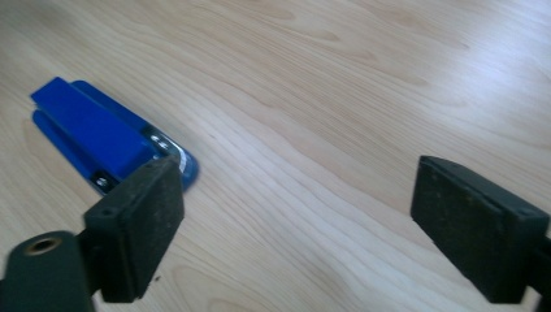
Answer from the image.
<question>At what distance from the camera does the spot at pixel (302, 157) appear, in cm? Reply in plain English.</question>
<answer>The spot at pixel (302, 157) appears at a camera distance of 20 cm.</answer>
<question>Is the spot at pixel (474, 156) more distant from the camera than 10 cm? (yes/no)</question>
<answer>Yes.</answer>
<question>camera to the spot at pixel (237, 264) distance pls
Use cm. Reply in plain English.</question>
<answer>The z-distance from the camera to the spot at pixel (237, 264) is 17 cm.</answer>
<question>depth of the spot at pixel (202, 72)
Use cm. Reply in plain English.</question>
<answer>The depth of the spot at pixel (202, 72) is 24 cm.</answer>
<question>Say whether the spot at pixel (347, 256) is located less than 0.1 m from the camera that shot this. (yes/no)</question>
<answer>No.</answer>
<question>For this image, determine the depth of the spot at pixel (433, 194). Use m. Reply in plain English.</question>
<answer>Looking through the camera, the spot at pixel (433, 194) is about 0.08 m away.</answer>
